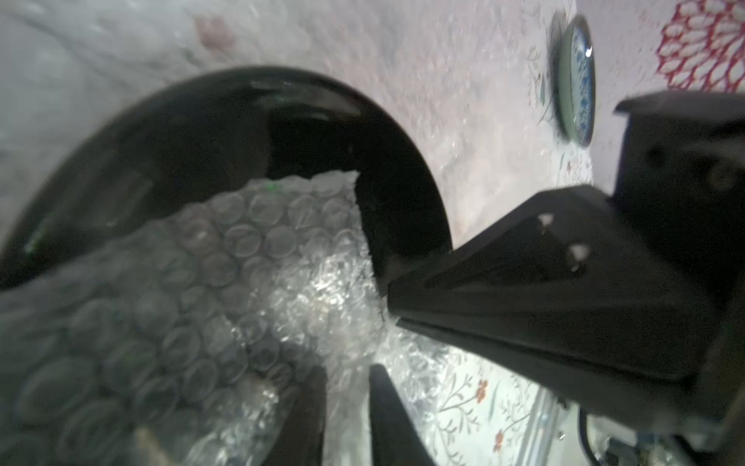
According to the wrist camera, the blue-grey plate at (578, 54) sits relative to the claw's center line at 12.6 centimetres up.
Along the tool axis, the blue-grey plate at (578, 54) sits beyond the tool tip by 32.8 centimetres.
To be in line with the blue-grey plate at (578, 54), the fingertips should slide 28.0 centimetres right.
